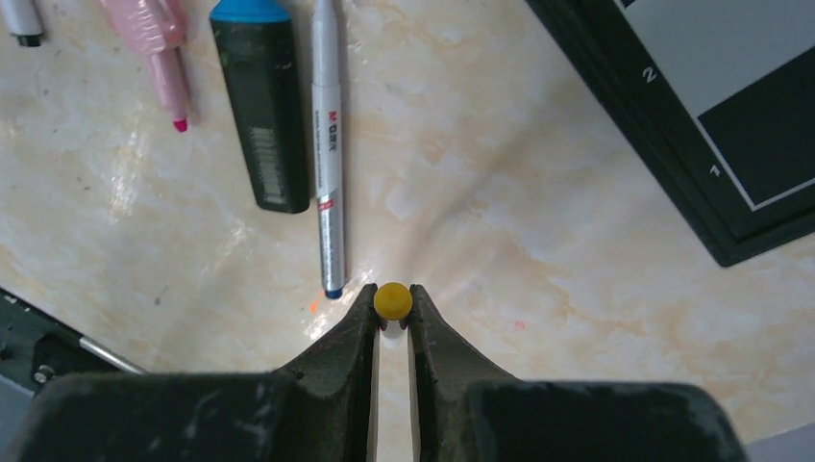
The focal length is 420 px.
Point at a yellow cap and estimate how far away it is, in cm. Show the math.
Pixel: (391, 297)
Opposite edges: (393, 282), (393, 320)
Apparent size = 320 - 282 = 38 px
Real size ≈ 1.2 cm
Depth = focal length · real size / apparent size = 420 · 1.2 / 38 = 13.3 cm
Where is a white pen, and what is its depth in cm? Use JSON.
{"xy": [327, 117], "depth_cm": 14.8}
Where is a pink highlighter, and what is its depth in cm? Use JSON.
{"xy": [148, 21], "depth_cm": 14.0}
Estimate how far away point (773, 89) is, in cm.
10.4
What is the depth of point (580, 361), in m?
0.198
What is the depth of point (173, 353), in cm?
27.7
